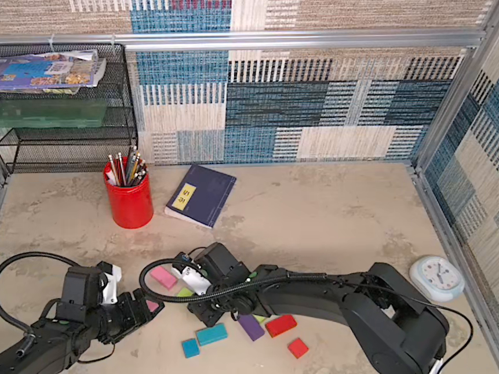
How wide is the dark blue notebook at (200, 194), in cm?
15.0
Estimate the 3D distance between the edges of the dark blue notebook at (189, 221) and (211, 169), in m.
0.177
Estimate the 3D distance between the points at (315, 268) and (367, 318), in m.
0.490
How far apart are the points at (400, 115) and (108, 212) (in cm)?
80.2
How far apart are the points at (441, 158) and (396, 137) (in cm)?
12.9
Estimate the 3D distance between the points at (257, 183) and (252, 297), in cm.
55.1
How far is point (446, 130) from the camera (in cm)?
115.2
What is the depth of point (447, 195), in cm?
116.7
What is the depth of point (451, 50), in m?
1.013
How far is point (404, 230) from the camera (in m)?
1.100
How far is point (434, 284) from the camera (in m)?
0.957
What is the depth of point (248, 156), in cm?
126.2
